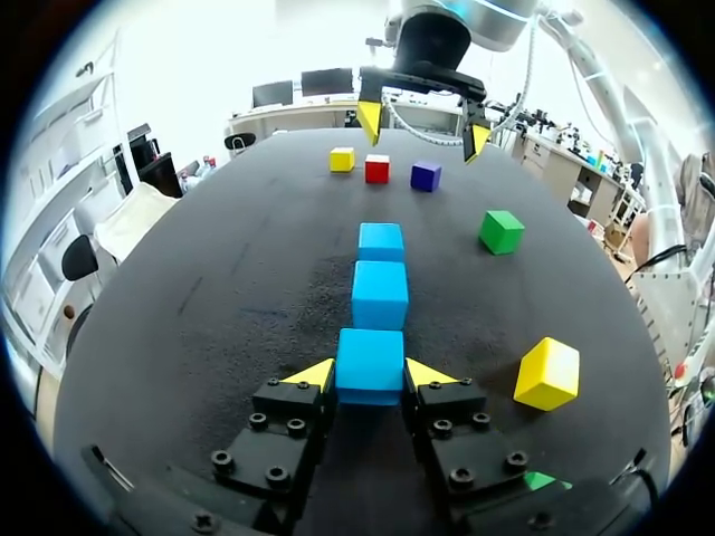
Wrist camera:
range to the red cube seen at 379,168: 11.1 in
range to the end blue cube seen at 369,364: 3.7 in
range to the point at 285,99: 87.4 in
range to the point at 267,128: 102.2 in
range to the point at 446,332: 5.6 in
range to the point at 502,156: 18.9 in
